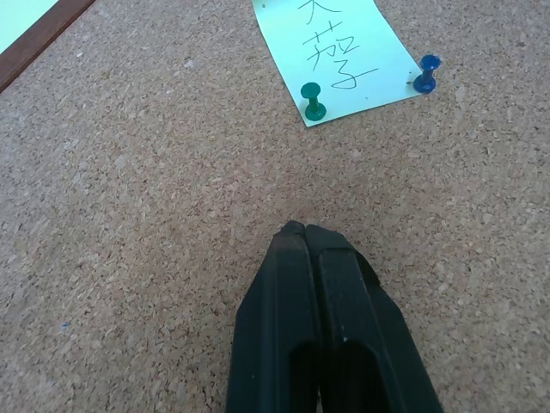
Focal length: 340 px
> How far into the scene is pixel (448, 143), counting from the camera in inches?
4.5
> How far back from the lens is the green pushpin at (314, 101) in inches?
4.7
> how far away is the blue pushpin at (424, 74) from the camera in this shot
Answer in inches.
4.8
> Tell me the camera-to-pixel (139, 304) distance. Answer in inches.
4.1
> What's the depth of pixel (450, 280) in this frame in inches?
3.7
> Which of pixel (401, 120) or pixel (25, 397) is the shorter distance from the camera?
pixel (25, 397)
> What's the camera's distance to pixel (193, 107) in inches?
5.4
